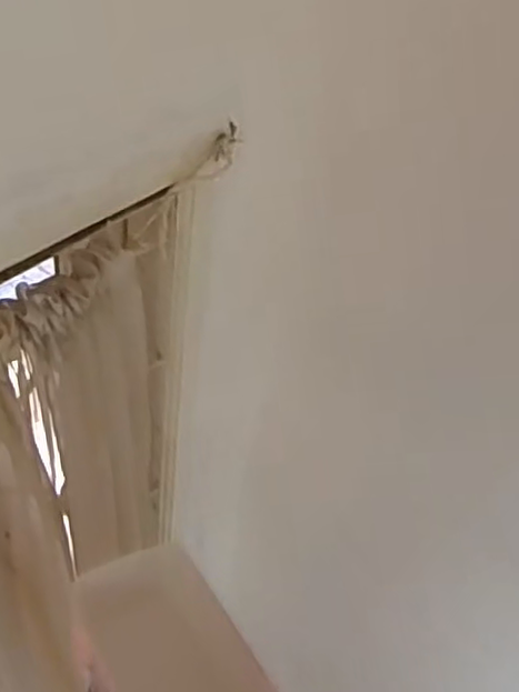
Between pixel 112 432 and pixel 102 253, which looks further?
pixel 112 432

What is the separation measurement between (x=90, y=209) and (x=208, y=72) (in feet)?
0.499

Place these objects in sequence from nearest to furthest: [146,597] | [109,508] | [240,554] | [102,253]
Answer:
[102,253], [146,597], [109,508], [240,554]

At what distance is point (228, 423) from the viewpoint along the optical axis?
103.1 cm

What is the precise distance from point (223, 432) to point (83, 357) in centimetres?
49.1

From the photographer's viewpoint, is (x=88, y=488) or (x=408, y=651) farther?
(x=408, y=651)

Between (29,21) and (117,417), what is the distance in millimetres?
334

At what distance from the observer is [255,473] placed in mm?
1056

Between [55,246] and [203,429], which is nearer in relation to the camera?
[55,246]

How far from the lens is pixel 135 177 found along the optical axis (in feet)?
1.829

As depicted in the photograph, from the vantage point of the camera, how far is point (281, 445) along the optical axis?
98.8 centimetres

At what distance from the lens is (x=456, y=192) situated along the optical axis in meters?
0.615

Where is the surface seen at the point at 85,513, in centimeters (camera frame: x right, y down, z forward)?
(-15.6, 15.0, 66.6)

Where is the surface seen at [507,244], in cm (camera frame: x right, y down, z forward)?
(19.3, -8.0, 61.2)

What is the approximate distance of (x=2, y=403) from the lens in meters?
0.526

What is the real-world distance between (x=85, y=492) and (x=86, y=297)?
0.662 feet

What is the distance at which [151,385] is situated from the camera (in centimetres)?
76.0

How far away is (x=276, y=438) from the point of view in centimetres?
99.2

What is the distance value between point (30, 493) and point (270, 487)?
19.08 inches

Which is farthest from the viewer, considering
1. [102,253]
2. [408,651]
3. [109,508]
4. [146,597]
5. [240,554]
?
[240,554]

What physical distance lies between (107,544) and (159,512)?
21.2 cm

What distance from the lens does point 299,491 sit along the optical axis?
1012 mm

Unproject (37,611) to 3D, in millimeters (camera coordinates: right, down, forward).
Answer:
(-207, 247, 691)
